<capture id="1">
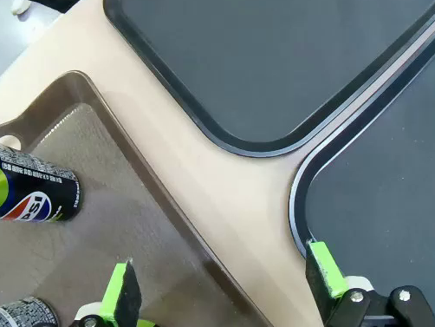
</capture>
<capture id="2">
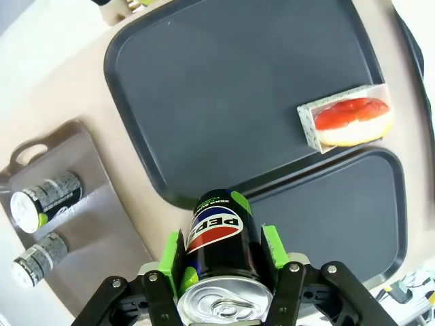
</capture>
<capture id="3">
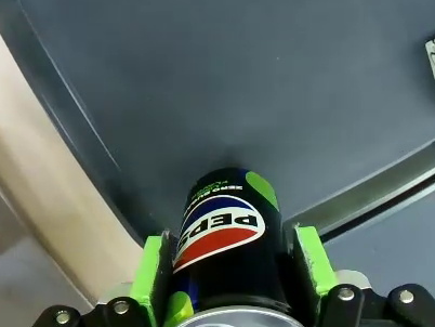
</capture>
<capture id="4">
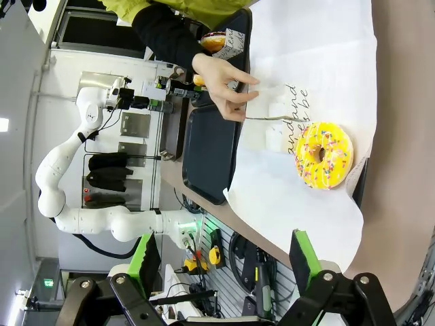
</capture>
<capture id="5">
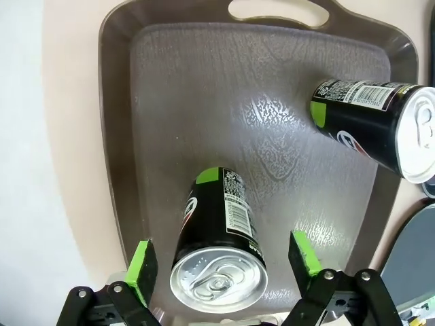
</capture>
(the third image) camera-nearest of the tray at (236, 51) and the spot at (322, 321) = the spot at (322, 321)
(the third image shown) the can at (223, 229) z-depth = 16 centimeters
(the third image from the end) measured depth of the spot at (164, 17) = 19 centimeters
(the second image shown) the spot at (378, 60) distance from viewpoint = 26 centimeters
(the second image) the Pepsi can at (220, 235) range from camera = 15 centimeters
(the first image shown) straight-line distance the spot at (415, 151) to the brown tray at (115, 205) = 26 centimeters
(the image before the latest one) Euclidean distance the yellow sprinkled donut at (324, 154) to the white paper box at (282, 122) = 11 centimeters
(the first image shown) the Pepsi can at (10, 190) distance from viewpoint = 16 centimeters
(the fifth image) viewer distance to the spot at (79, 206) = 24 centimeters
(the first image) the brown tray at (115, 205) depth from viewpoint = 25 centimeters
